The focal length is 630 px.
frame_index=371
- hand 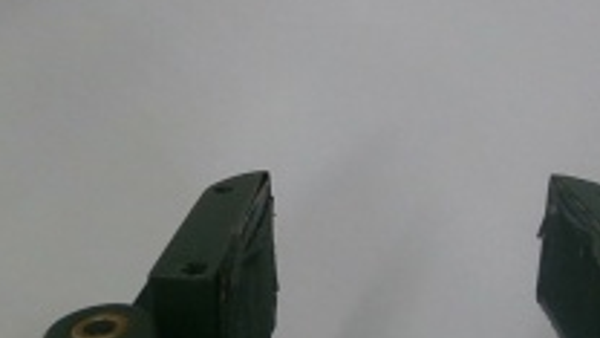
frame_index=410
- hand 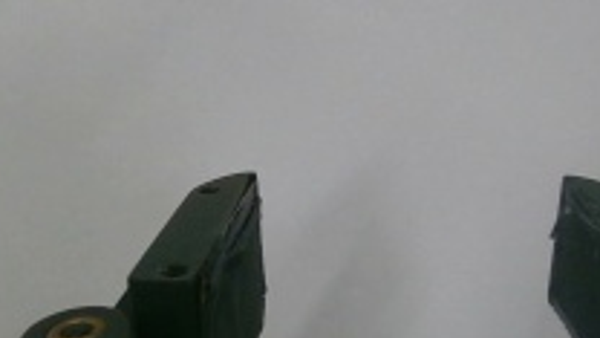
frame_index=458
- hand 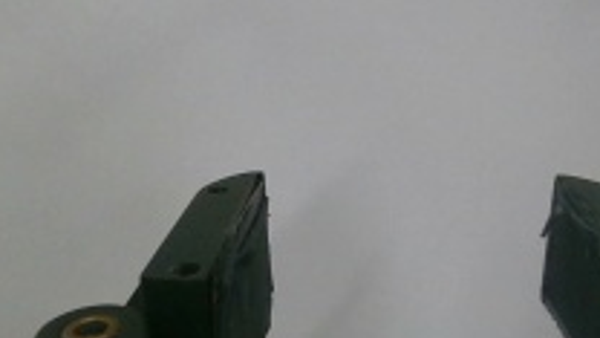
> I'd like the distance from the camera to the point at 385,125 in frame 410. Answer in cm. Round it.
18
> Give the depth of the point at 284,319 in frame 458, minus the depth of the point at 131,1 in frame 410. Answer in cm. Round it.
-3
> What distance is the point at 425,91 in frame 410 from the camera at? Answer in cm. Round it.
18
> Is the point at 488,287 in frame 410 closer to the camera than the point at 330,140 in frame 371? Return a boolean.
true
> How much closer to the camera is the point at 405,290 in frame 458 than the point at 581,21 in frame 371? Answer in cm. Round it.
3
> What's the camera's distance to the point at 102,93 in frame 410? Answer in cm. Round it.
17
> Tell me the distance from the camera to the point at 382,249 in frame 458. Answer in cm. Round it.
17
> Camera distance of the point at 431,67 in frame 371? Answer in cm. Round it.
19
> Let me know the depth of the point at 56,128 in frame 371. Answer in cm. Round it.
19
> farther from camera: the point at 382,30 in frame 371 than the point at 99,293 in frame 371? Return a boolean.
true
